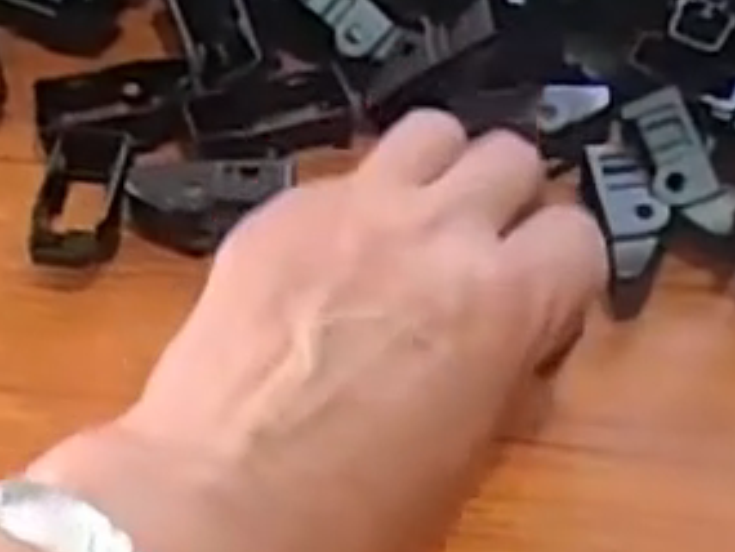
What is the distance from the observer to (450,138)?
40.0 cm

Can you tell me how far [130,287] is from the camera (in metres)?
0.471

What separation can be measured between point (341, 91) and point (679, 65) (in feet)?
0.342

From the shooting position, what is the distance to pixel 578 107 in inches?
18.81

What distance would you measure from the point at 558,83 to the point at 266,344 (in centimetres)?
17.3

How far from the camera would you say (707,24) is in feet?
1.573

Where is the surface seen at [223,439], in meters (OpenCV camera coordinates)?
(-0.030, 0.034, 0.338)

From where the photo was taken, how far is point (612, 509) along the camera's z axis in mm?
419

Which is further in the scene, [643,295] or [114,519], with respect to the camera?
[643,295]

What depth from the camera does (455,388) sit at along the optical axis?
0.349 m

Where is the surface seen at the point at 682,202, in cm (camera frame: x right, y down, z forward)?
(9.0, -2.1, 45.4)

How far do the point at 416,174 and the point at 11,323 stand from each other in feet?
0.482

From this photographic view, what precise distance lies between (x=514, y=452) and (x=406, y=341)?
90 millimetres

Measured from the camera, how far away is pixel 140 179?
0.469 meters

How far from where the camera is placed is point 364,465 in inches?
13.46

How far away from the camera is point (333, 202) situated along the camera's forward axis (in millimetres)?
377

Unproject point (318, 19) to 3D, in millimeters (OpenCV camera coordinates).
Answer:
(-15, -81, 502)

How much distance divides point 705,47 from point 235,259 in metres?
0.180

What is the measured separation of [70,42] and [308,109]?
0.091m
